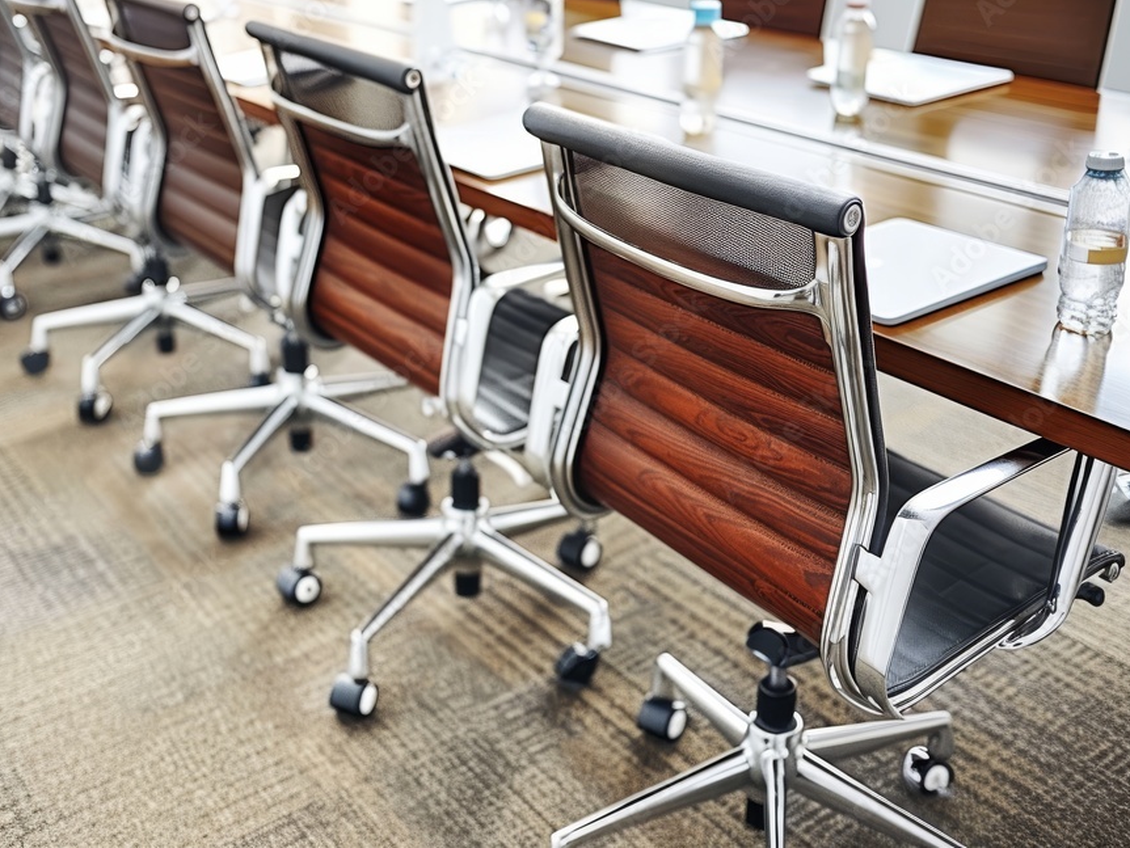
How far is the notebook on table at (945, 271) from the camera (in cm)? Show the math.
Edge pixels: (871, 320), (1045, 258)
Physical size: about 24.0 cm
Size in the image = sqrt((1045 - 871)^2 + (320 - 258)^2) = 185 px
Focal length: about 1260 px
Depth = focal length * physical size / size in the image = 1260 * 24.0 / 185 = 163.5 cm
